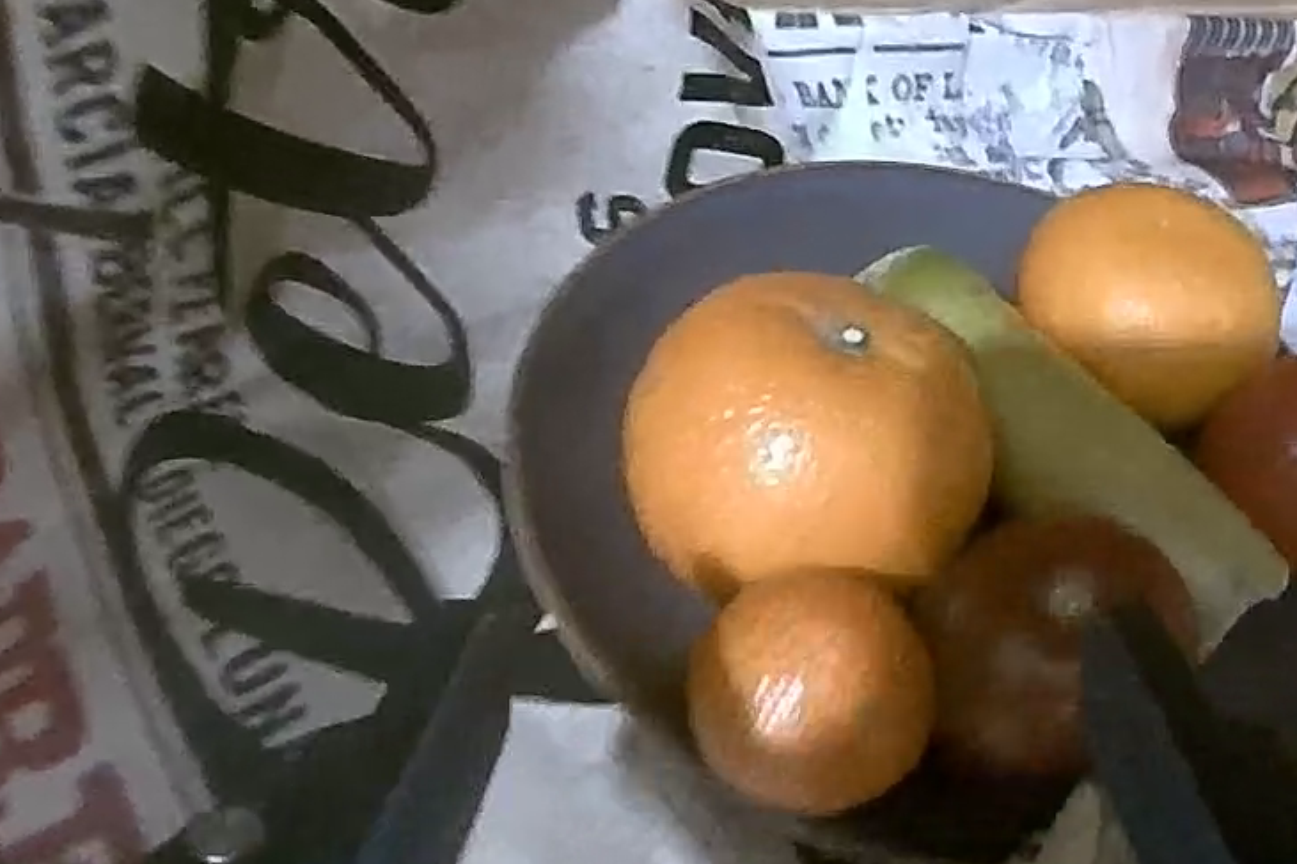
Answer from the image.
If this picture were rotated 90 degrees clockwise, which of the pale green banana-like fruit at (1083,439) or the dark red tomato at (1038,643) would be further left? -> The dark red tomato
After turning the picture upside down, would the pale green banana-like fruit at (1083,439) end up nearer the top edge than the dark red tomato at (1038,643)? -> No
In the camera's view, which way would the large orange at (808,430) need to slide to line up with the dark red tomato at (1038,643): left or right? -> Right
